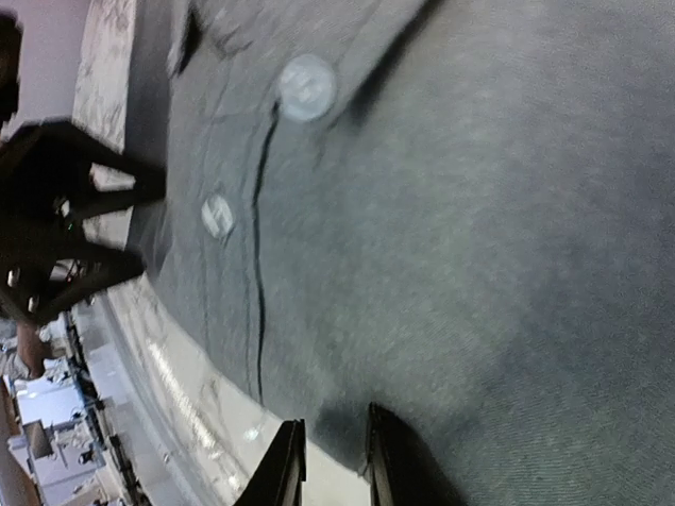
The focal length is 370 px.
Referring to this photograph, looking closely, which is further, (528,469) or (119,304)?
(119,304)

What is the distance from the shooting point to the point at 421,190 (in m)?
0.08

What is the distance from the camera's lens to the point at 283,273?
0.398ft

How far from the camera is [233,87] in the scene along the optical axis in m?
0.13

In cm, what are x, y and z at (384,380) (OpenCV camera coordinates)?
(1.3, 3.4, 9.5)

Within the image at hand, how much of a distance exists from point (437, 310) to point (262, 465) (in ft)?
0.17

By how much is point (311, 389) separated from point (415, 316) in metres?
0.05

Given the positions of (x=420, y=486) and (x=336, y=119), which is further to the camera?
(x=336, y=119)

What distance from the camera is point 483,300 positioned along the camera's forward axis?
7.5 centimetres

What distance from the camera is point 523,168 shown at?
2.61 inches

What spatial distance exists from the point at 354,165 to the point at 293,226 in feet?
0.10

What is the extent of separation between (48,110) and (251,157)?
0.69 metres

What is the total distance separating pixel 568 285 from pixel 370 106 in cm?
6.3

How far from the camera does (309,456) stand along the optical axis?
0.14m

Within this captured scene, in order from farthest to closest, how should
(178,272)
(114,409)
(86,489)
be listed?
(86,489)
(114,409)
(178,272)

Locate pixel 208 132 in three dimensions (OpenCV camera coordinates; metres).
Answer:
(-0.055, -0.052, 0.144)

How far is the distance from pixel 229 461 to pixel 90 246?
0.16 meters

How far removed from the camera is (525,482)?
6.8 cm

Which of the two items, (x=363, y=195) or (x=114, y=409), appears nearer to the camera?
(x=363, y=195)

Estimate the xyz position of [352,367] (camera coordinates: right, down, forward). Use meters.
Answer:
(0.004, 0.033, 0.103)

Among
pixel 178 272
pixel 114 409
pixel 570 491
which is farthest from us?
pixel 114 409

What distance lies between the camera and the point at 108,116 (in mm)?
303

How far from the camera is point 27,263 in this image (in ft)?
0.41
